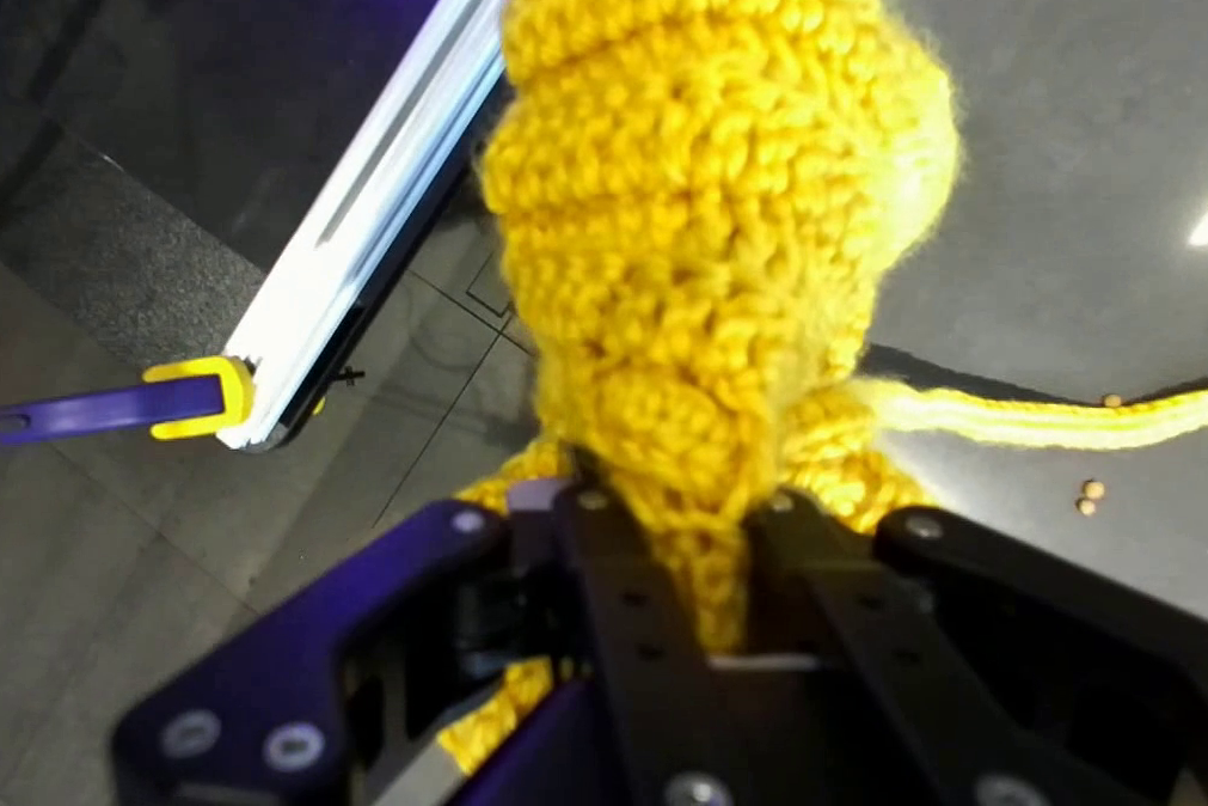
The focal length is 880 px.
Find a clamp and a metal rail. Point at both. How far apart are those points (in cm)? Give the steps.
Clamp: at (164, 404), depth ≈ 31.5 cm
Metal rail: at (385, 201), depth ≈ 32.0 cm
Offset in the image plane ≈ 10.8 cm
Depth offset = 32.0 - 31.5 = 0.5 cm
Total distance = sqrt(offset in the image plane^2 + depth offset^2) = sqrt(10.8^2 + 0.5^2) = 10.8 cm
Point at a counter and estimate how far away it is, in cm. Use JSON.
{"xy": [1090, 245], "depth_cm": 30.1}
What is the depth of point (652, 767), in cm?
7.1
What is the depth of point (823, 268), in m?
0.129
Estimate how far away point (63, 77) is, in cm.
37.0
